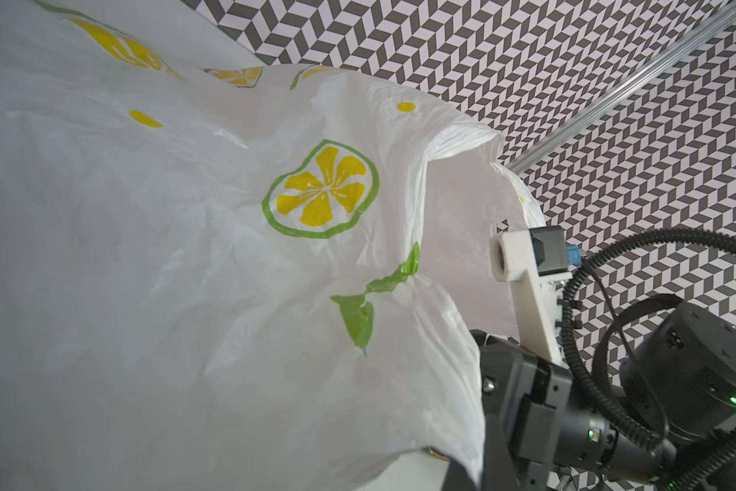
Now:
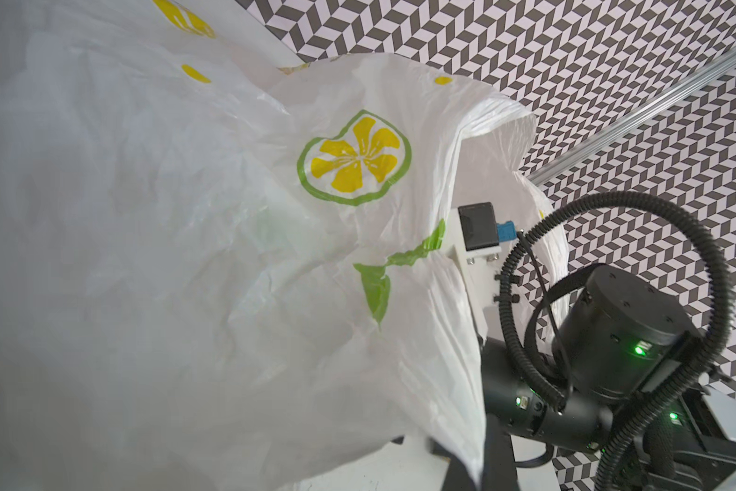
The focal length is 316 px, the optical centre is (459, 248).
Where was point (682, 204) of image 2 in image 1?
[660, 182]
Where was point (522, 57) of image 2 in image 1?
[491, 44]
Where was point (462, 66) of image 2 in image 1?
[430, 56]
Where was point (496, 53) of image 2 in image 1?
[464, 41]
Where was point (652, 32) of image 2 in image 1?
[621, 11]
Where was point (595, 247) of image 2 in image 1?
[576, 233]
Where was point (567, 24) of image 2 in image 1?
[535, 7]
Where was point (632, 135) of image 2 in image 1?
[609, 116]
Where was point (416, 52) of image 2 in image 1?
[381, 44]
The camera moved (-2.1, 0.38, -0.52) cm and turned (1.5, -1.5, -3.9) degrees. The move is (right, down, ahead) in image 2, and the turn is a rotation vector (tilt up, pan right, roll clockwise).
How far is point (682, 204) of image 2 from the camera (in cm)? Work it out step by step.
In image 1: (660, 182)
Lens distortion: small
Corrected for the turn = (660, 182) rotated by (-1.5, 1.5, 3.9) degrees = (675, 204)
Shift in x = 675 - 682 = -7 px, too small to triangulate
Estimated depth ≈ 78.0 cm
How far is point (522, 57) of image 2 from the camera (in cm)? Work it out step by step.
In image 1: (491, 44)
Lens distortion: small, but non-square pixels can throw off triangulation
Estimated depth ≈ 64.4 cm
